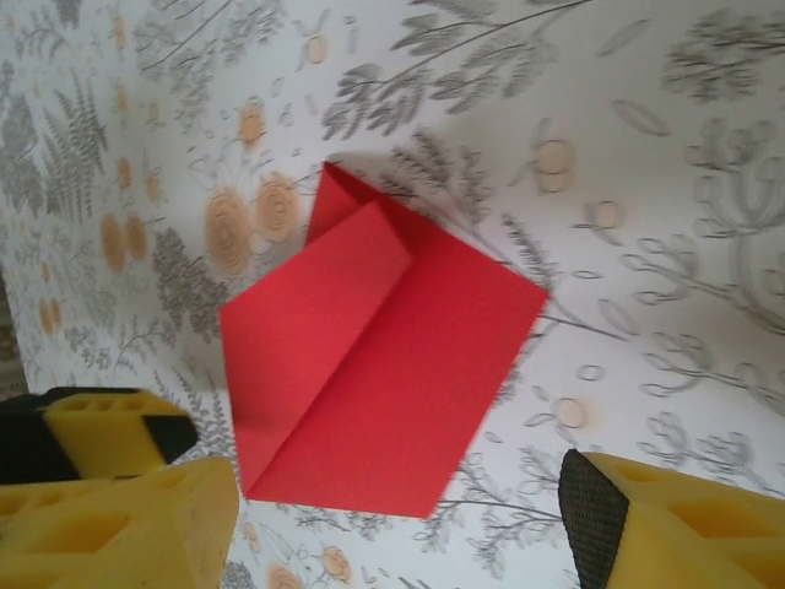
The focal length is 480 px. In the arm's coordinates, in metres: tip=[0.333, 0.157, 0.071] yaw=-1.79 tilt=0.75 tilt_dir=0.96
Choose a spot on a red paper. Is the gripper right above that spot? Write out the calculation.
Red paper: pixel (396, 371)
Going straight down, the gripper lands at: (536, 388)
Error right in the image ~ -0.048 m
Error up in the image ~ -0.004 m
Image right, in the arm's axes = (cos(yaw), sin(yaw)) = (cos(-1.79), sin(-1.79)) = (-0.217, -0.976)
Image up, in the arm's axes = (-sin(yaw), cos(yaw)) = (0.976, -0.217)
Move = error right * image right + error up * image up = -0.048 * (-0.217, -0.976) + (-0.004) * (0.976, -0.217) = (0.007, 0.048) m
Goal = tip + move = (0.333, 0.157) + (0.007, 0.048) = (0.340, 0.205) m
Length of the move = sqrt(0.007**2 + 0.048**2) = 0.049 m
Lined up (within 0.02 m)? 0.049 >= 0.02, so no
